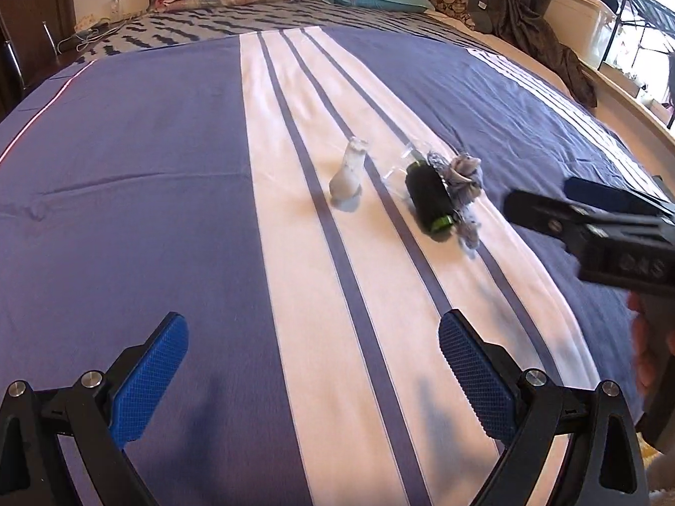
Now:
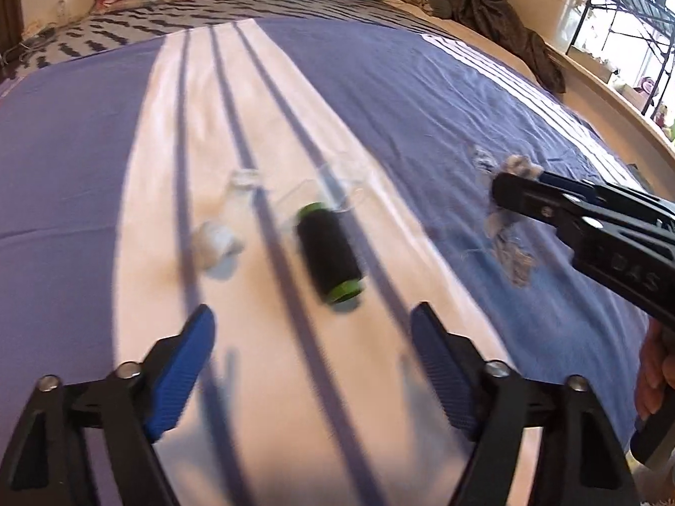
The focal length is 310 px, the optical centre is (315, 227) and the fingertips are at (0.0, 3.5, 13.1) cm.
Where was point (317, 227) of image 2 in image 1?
[423, 179]
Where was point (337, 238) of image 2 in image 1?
[439, 187]
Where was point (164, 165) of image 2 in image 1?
[280, 133]
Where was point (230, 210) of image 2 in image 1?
[352, 166]
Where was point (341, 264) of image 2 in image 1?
[443, 205]
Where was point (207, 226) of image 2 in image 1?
[345, 169]
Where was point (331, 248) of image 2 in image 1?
[434, 194]
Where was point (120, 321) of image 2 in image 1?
[267, 238]
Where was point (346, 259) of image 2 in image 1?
[446, 202]
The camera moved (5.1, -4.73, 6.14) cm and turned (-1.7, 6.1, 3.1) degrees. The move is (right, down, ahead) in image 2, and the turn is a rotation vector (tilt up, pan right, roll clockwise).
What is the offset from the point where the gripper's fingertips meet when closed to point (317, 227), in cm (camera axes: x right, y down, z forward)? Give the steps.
Match in image 1: (423, 179)
Lens distortion: too large to triangulate
Depth by eye ≈ 15.5 cm
Right of the camera = (x - centre x) * depth / focal length = (317 - 315) * 15.5 / 310 = 0.1 cm
Down from the camera = (y - centre y) * depth / focal length = (227 - 227) * 15.5 / 310 = 0.0 cm
From the fingertips = (right, down, depth) - fingertips = (0.1, 0.0, 15.5) - (0.0, 3.5, 13.1) = (0.1, -3.5, 2.4) cm
Between the fingers? no
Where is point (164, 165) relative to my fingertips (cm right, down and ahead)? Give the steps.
Match in image 1: (280, 133)
Lens distortion: too large to triangulate
Depth by eye ≈ 22.5 cm
Right of the camera ≈ -12.2 cm
Down from the camera ≈ -5.0 cm
From the fingertips = (right, down, depth) - fingertips = (-12.2, -5.0, 22.5) - (0.0, 3.5, 13.1) = (-12.2, -8.5, 9.4) cm
Between the fingers? no
